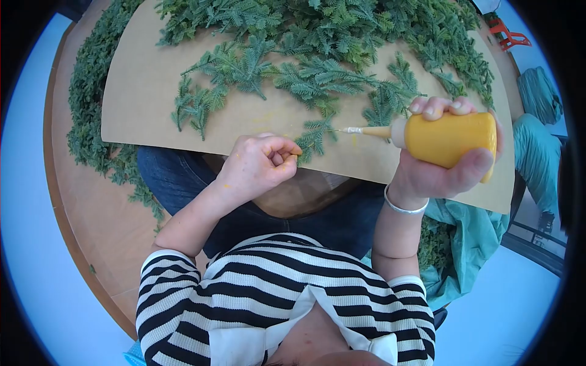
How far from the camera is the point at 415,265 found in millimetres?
247

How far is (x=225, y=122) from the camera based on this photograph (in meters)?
0.262

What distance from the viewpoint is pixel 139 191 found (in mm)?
460

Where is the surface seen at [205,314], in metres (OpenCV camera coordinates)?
(-0.082, 0.129, 0.146)

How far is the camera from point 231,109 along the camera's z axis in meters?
0.257

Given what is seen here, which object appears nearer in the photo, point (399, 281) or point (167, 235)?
point (399, 281)

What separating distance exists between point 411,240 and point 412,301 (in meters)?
0.092

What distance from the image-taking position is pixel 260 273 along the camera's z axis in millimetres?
208

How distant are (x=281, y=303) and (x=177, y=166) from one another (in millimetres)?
317

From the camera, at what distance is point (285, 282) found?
21.4 cm

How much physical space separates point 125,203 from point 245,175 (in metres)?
0.603

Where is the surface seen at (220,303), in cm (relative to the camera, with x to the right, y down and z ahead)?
(-6.8, 12.1, 16.0)

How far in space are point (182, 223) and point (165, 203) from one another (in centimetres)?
15.4

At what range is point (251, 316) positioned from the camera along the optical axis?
158mm

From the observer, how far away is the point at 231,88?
24.7 cm

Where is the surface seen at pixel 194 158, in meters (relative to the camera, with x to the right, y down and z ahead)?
(-0.199, -0.064, 0.376)

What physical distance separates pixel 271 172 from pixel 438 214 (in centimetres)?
61.8

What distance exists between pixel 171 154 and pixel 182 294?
0.928 ft

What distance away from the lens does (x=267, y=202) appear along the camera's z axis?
1.728 feet
